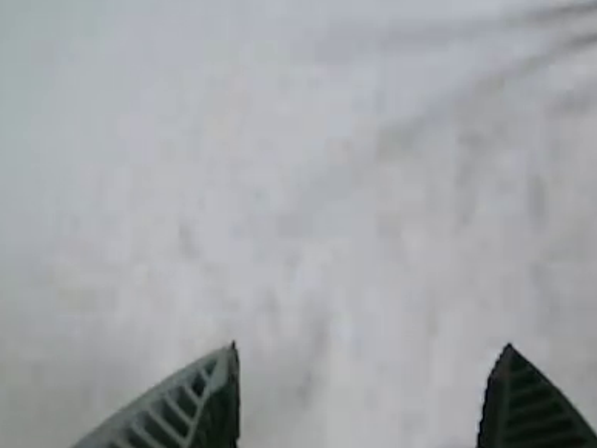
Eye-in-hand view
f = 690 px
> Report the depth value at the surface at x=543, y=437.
~9.9 cm
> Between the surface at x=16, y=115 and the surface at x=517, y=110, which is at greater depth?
The surface at x=16, y=115
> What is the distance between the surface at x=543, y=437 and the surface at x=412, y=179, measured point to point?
~12.8 cm
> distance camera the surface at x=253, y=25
~25.8 cm
